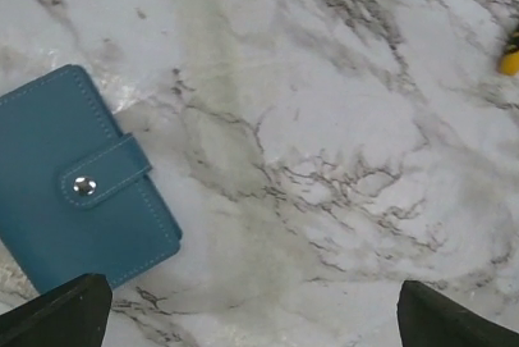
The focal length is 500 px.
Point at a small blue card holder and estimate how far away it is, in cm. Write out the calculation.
Position in the image: (42, 156)
Endpoints: (4, 94), (128, 280)
Size in the image = sqrt((128 - 4)**2 + (280 - 94)**2) = 224 px
Physical size ~ 10.3 cm
Depth = focal length * physical size / size in the image = 500 * 10.3 / 224 = 23.0 cm
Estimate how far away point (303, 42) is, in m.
0.28
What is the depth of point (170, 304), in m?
0.28
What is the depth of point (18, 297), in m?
0.26
